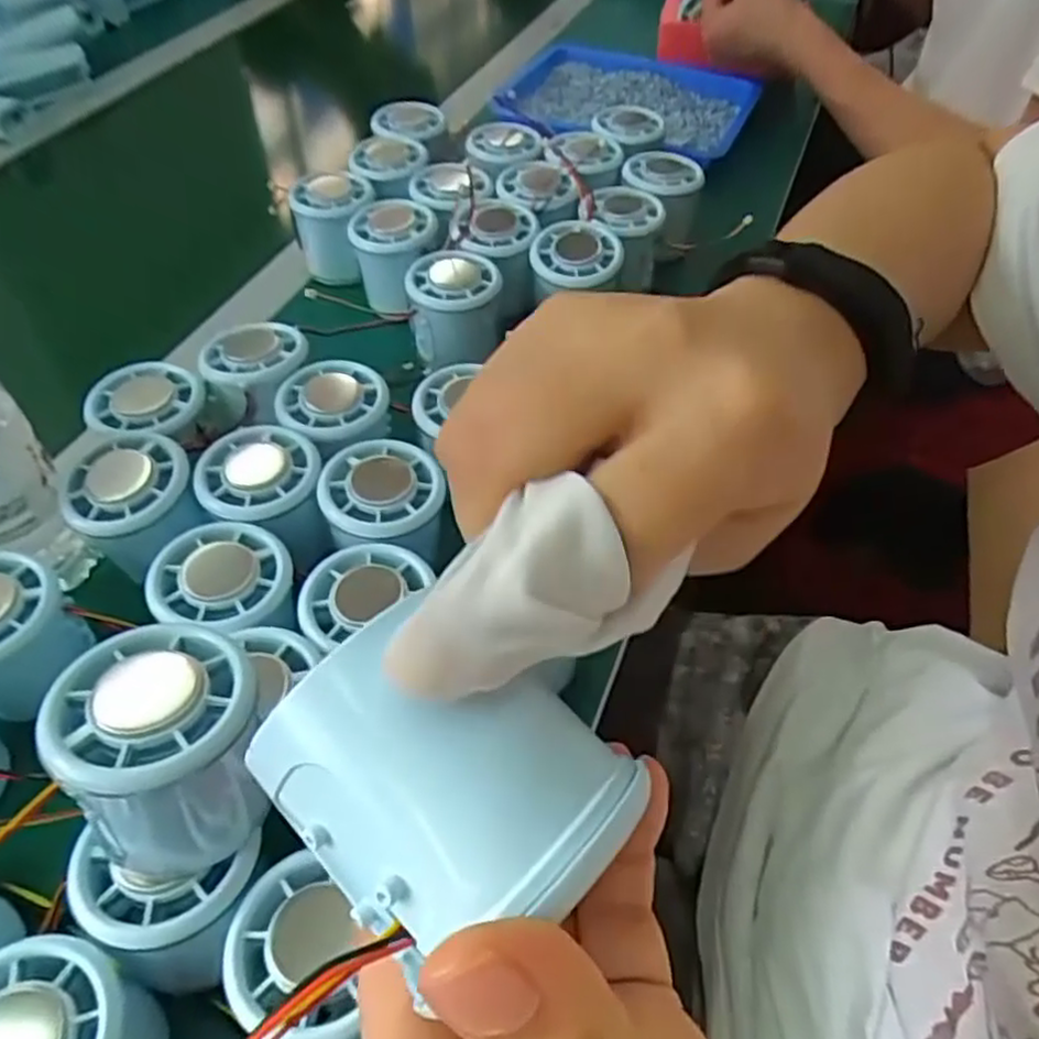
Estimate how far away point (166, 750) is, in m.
0.208
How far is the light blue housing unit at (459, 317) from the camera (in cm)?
47.5
